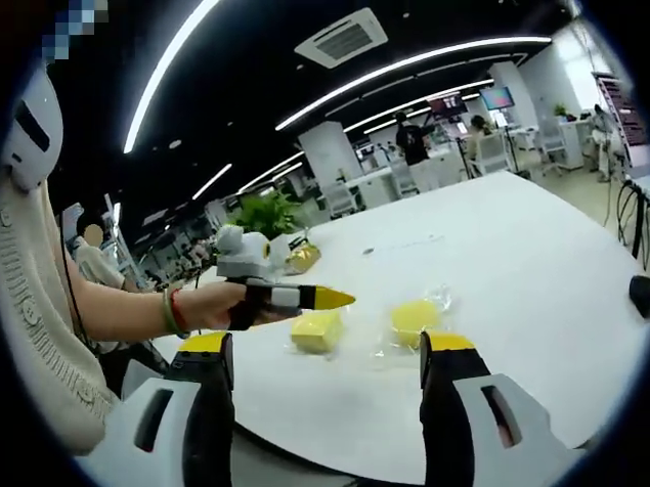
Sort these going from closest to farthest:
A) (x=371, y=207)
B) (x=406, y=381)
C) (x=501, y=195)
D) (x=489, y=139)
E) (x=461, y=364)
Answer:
(x=461, y=364)
(x=406, y=381)
(x=501, y=195)
(x=489, y=139)
(x=371, y=207)

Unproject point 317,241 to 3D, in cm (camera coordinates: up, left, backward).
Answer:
(0.8, 3.6, -107.5)

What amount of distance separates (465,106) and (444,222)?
3218 millimetres

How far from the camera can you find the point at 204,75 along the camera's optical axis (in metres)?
1.614

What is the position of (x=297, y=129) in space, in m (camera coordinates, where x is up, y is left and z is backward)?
(2.996, 0.730, -5.090)

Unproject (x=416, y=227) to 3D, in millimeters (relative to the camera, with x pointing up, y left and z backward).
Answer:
(54, -315, -701)

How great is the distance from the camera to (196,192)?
4829 mm

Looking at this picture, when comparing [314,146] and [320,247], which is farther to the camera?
[314,146]

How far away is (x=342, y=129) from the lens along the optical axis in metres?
5.242

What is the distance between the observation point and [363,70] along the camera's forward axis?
285.1 cm

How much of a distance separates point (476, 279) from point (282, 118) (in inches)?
181.19

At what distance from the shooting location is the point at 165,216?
459.0 centimetres

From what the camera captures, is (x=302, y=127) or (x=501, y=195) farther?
(x=302, y=127)

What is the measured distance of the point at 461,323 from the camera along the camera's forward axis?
0.273 m

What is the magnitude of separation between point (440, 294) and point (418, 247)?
233mm

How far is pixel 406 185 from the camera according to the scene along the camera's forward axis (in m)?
3.066

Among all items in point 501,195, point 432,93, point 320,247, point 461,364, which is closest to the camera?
point 461,364

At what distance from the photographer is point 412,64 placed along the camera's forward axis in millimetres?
3238

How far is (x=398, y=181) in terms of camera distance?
10.289 feet

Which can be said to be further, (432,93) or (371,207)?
(432,93)

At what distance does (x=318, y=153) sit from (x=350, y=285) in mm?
5358

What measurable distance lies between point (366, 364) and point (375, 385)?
45 millimetres

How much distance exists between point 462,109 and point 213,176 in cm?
545.5
